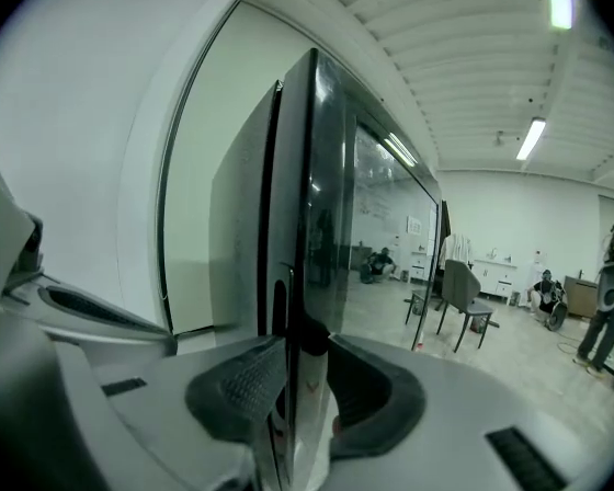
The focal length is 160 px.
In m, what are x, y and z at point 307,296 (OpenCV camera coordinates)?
(0.000, 0.030, 0.095)

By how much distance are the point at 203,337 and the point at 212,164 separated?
79.2 centimetres

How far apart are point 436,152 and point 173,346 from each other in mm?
4426

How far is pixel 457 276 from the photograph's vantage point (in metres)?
1.143

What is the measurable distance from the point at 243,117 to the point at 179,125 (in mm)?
303

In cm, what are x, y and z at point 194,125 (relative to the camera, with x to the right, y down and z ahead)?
(-46.0, -50.0, 51.9)

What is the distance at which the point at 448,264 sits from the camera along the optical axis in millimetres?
1257

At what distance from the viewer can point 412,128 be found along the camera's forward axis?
1.932 meters

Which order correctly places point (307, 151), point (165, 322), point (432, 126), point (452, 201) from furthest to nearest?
point (452, 201) → point (432, 126) → point (165, 322) → point (307, 151)

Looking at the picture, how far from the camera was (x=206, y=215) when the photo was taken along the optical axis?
2.026 ft

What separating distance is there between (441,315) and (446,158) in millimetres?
3388

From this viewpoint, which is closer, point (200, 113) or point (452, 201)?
point (200, 113)

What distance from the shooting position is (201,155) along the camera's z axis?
56.8 centimetres

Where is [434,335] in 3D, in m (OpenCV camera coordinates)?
(1.365, 0.953, 1.369)

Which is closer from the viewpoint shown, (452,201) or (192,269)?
(192,269)

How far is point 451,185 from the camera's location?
2970 millimetres

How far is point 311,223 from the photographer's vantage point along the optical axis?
0.304 feet

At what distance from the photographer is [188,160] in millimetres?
536

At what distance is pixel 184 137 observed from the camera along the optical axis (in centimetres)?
50.5

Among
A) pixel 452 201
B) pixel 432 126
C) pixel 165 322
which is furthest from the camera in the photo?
pixel 452 201

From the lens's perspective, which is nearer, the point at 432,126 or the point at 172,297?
the point at 172,297

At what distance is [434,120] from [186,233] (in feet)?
11.291

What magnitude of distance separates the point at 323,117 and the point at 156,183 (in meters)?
0.650
